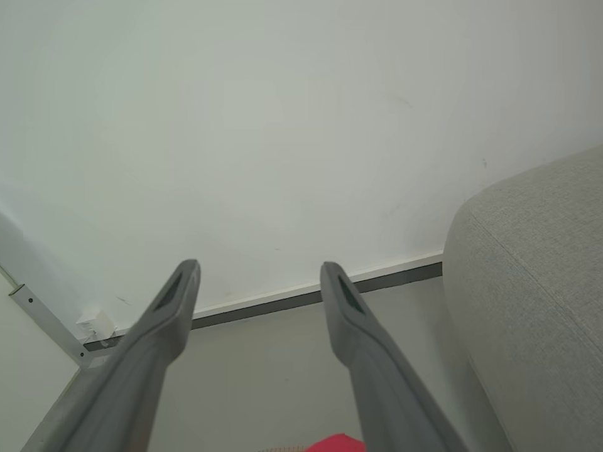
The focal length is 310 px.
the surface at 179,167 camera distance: 69.7 cm.
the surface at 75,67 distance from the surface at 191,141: 27.6 cm.
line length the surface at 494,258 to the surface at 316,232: 44.0 cm.
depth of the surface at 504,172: 68.1 cm.
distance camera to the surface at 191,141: 67.0 cm.
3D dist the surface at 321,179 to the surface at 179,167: 32.6 cm.
